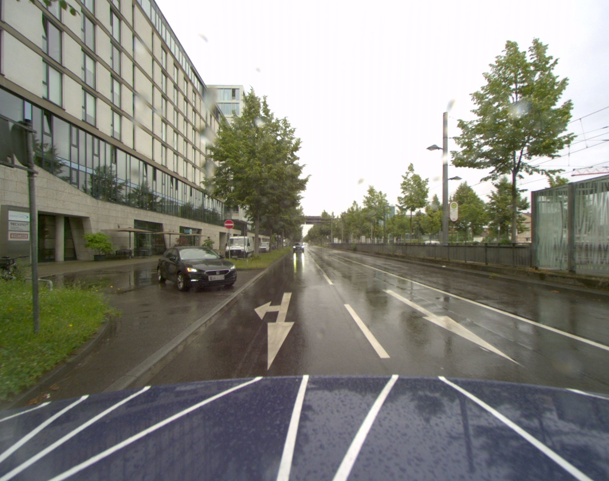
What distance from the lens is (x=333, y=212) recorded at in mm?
79512

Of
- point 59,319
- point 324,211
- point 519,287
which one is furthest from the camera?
point 324,211

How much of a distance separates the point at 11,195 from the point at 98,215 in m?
6.48

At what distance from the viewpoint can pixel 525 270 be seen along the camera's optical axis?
360 inches

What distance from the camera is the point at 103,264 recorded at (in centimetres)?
1904

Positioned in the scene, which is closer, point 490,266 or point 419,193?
point 490,266

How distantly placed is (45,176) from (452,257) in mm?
25022

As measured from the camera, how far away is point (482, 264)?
1132 cm

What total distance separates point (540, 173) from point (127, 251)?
26950mm

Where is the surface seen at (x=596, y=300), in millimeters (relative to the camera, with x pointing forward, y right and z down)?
(6243, 6949, 1422)

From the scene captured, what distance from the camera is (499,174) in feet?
34.9

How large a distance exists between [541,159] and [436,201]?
183 ft

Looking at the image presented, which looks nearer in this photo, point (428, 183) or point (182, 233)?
point (428, 183)

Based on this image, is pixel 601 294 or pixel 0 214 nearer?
pixel 601 294

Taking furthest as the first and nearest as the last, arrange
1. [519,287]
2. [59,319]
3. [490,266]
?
[490,266] → [519,287] → [59,319]

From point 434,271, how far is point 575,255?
617cm

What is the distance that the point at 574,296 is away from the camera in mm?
6818

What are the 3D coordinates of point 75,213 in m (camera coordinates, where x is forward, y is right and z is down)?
(19.33, -16.63, -1.93)

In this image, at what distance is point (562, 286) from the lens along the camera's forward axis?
7.64 metres

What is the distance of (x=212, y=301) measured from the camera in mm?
7594

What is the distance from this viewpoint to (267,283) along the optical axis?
10516 millimetres

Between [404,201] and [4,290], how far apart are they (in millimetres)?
20183

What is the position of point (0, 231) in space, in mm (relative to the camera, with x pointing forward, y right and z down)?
(14510, -16550, -465)
